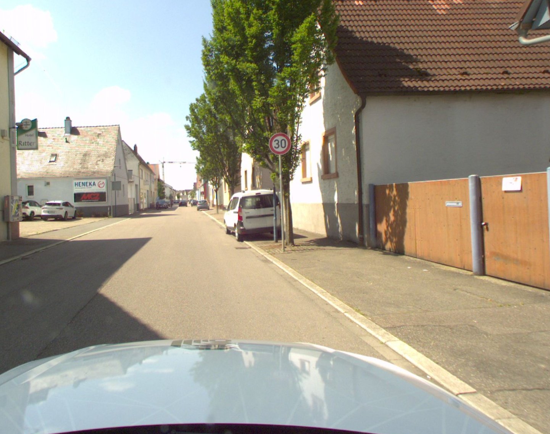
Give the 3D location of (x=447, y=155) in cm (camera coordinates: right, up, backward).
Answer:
(457, 172, -1144)

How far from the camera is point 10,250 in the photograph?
10.6 m

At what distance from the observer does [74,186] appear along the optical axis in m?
31.1

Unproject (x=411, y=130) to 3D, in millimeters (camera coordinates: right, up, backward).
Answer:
(3588, 2389, -11153)

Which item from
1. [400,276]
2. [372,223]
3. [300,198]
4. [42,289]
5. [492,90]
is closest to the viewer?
[42,289]

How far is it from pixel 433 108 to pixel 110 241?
11364mm

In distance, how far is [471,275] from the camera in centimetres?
728

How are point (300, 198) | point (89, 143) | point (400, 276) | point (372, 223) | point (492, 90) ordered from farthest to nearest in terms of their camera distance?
point (89, 143) → point (300, 198) → point (492, 90) → point (372, 223) → point (400, 276)

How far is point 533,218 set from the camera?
640 centimetres

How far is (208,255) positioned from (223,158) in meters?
15.1

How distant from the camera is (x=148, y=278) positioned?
22.8 feet

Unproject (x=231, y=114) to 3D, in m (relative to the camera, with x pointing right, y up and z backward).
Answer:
(-1.48, 3.33, -11.97)

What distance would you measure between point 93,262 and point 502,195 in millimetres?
8421

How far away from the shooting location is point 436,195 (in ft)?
27.3

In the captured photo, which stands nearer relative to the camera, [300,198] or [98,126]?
[300,198]

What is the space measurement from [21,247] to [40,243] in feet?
3.83

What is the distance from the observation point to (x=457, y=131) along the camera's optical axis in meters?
11.5

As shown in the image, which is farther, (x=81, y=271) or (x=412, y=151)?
(x=412, y=151)

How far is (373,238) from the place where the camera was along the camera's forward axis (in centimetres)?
1075

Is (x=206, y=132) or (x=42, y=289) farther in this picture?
(x=206, y=132)

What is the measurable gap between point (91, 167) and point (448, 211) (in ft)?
105

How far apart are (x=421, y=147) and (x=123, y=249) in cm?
911

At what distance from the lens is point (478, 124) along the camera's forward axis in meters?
11.6
